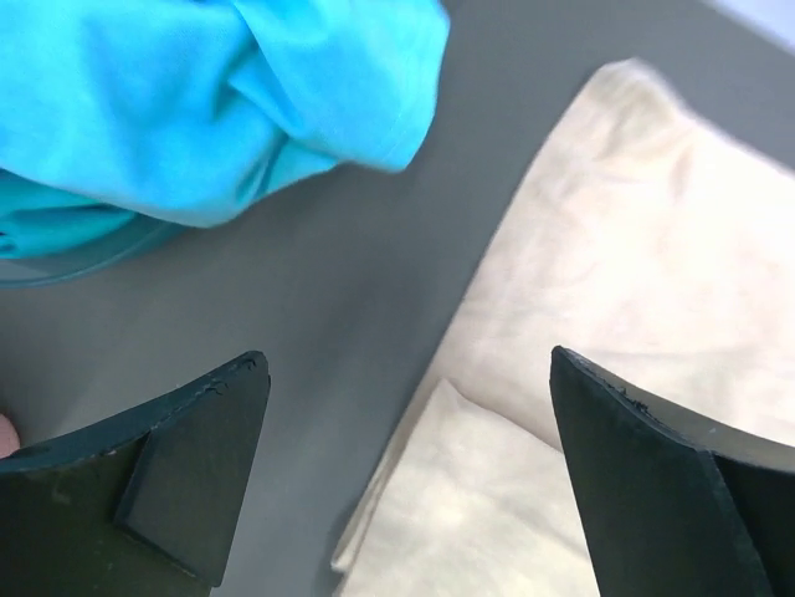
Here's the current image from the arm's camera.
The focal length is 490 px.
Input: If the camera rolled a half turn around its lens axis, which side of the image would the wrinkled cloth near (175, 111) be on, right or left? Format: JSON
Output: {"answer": "right"}
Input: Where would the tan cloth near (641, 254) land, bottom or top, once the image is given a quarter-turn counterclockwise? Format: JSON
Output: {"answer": "top"}
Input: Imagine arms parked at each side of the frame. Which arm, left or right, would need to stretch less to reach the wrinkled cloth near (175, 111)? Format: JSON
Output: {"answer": "left"}
